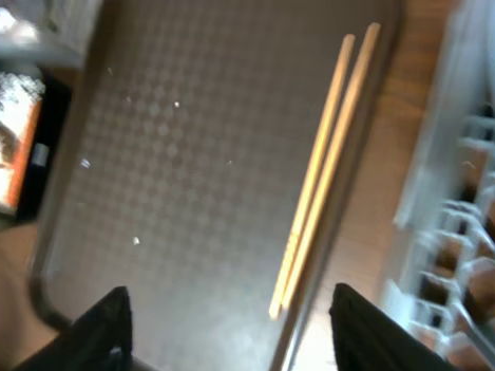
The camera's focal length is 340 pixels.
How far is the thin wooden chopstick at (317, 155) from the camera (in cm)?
28.2
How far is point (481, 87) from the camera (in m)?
0.237
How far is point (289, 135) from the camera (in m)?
0.295
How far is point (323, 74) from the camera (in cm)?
28.8
